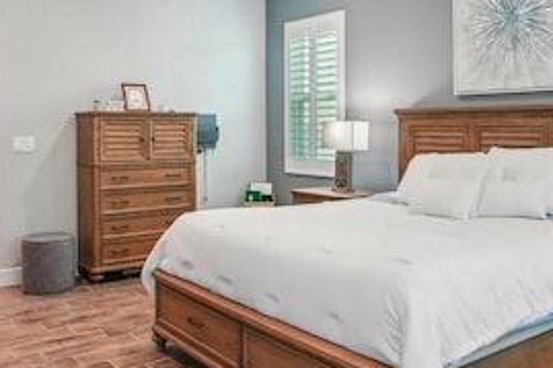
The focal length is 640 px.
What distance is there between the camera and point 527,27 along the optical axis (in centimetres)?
422

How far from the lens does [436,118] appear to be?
480 centimetres

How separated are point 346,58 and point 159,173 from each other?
6.49 feet

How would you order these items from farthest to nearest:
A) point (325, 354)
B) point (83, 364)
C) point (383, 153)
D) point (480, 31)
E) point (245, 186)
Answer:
point (245, 186) → point (383, 153) → point (480, 31) → point (83, 364) → point (325, 354)

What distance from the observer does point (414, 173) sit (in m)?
4.31

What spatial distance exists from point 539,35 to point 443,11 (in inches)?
36.2

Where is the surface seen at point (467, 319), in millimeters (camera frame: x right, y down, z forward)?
(733, 511, 2442)

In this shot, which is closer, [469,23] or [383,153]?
[469,23]

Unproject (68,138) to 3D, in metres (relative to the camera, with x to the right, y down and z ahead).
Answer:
(-1.81, -0.41, 5.66)

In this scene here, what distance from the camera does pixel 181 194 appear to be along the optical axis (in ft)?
19.0

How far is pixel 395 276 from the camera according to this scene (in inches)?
92.9

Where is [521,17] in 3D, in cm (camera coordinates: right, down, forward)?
(169, -115, 425)

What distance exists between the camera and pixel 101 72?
18.9ft

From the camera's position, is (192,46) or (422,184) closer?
(422,184)

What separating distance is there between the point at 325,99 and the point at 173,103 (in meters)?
1.48

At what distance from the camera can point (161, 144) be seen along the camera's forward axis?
18.6 ft

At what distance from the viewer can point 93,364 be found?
367 cm

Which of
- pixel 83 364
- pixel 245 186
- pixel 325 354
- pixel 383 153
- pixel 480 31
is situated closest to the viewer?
pixel 325 354

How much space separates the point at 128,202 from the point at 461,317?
3.69 metres

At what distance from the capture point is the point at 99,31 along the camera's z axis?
5.72 metres

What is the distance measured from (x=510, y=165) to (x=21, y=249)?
3.86 m

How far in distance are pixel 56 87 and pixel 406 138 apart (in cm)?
301
